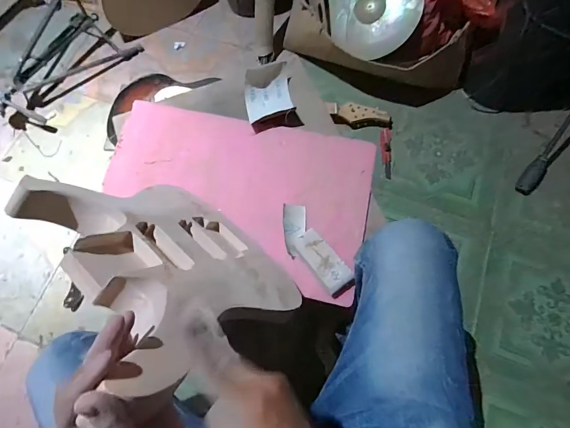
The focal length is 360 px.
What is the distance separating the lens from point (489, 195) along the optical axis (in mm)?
1153

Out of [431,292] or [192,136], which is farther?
[192,136]

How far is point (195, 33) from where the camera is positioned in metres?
1.32

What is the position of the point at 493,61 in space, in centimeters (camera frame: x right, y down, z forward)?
(60.4, -44.7, 109.5)

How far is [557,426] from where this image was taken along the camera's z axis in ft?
3.21

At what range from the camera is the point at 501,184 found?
1157 millimetres

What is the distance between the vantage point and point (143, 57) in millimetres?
1281

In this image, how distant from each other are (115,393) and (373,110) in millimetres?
1134

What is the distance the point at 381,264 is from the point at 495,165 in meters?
0.85

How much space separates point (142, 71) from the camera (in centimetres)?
126.6

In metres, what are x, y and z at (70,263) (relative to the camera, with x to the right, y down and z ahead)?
(-0.200, 0.046, 0.319)

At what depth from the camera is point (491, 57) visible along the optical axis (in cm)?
109.3

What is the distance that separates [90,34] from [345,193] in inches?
47.47

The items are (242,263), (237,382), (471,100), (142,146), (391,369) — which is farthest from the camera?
(471,100)

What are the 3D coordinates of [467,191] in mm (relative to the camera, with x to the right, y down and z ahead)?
(561, -73, 1169)

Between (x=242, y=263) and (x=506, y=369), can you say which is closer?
(x=242, y=263)

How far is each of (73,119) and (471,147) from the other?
1.35m

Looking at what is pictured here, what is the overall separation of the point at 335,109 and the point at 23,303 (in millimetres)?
1132

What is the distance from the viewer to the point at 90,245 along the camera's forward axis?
1.120 feet

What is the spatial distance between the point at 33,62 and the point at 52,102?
0.14 meters

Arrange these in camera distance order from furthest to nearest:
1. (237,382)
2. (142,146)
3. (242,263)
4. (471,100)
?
(471,100) > (142,146) > (242,263) > (237,382)

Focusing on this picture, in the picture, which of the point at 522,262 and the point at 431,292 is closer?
the point at 431,292

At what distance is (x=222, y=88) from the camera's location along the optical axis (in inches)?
31.60
